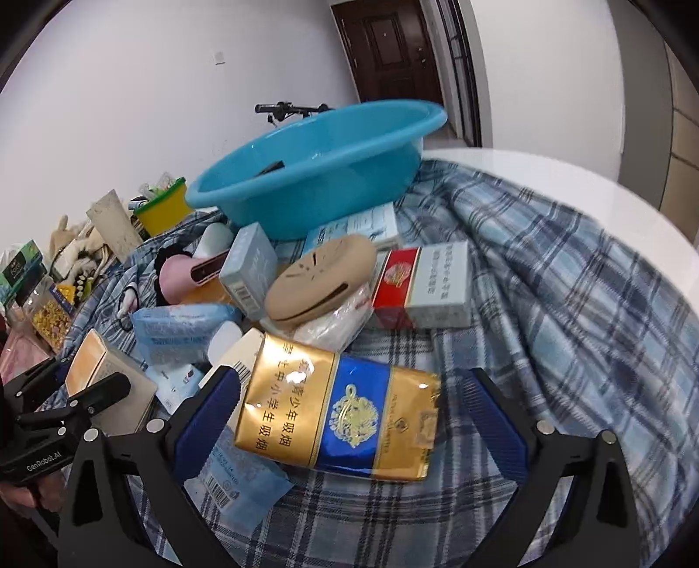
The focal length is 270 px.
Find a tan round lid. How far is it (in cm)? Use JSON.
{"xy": [316, 285], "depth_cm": 14.1}
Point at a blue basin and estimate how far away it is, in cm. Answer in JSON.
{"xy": [348, 160], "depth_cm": 18.1}
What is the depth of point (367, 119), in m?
0.377
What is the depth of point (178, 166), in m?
0.799
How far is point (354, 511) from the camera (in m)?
0.103
